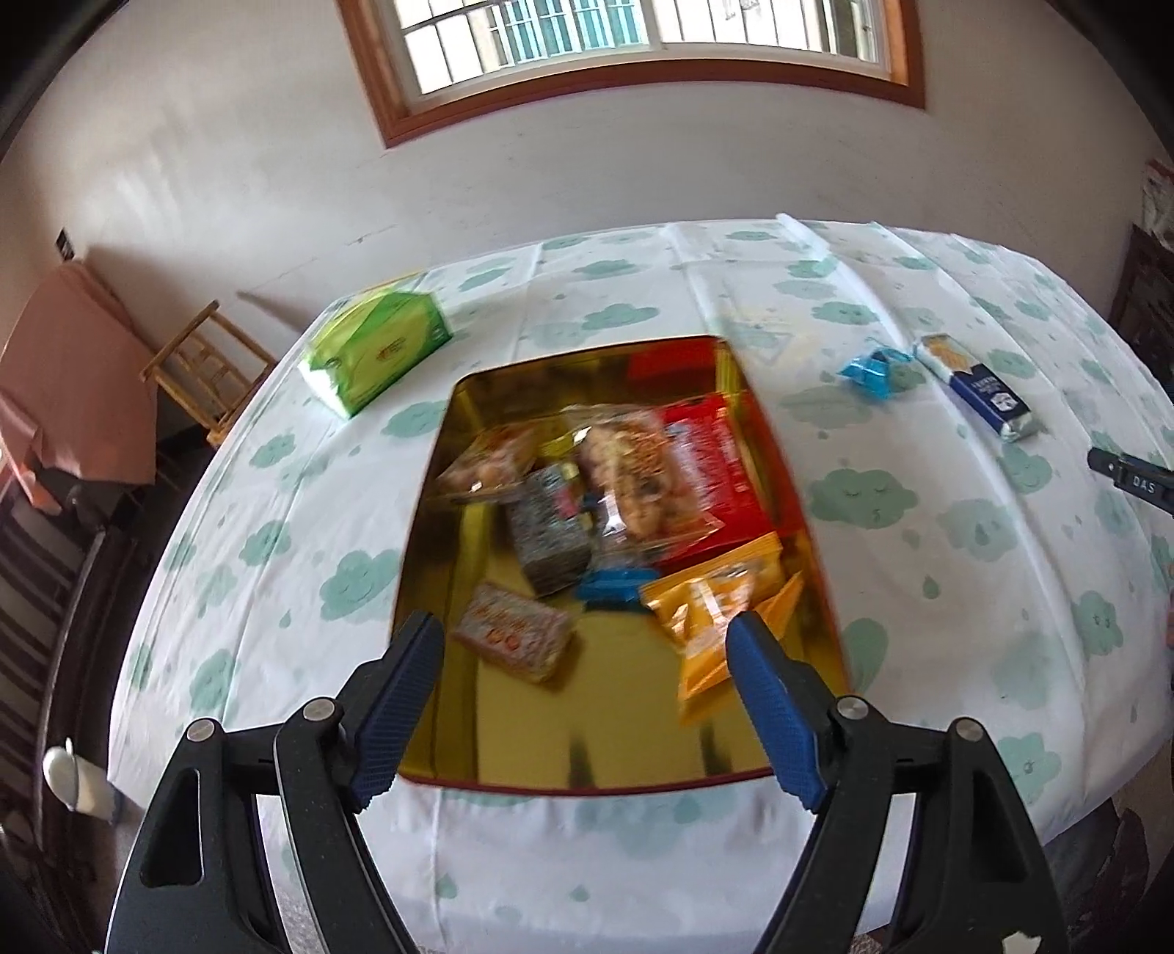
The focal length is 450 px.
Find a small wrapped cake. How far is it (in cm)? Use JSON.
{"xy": [514, 639], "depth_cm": 18.9}
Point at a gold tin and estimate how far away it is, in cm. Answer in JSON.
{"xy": [441, 458], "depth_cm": 24.1}
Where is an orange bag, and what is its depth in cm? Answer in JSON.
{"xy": [716, 610], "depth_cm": 17.5}
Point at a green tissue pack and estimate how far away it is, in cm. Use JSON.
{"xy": [378, 346], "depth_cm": 36.4}
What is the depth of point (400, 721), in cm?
7.9
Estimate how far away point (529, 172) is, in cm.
97.6
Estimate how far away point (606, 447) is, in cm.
22.4
